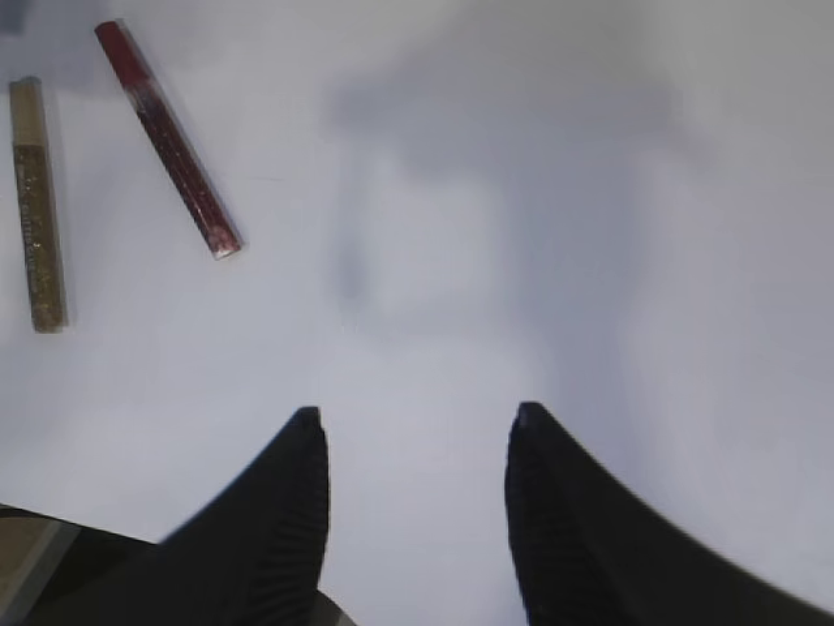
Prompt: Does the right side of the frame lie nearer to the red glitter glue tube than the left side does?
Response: no

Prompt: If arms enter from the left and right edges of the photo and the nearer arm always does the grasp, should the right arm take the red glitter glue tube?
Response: no

